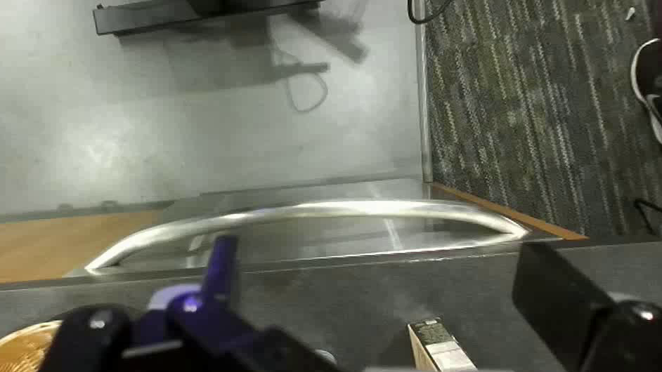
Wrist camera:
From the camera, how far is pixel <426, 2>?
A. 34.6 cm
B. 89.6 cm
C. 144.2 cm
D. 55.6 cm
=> C
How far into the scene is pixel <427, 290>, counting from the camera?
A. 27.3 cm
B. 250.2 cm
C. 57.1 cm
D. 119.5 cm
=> C
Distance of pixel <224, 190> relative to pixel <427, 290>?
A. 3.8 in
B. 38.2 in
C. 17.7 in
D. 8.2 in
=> B
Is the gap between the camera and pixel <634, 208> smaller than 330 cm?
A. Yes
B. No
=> A
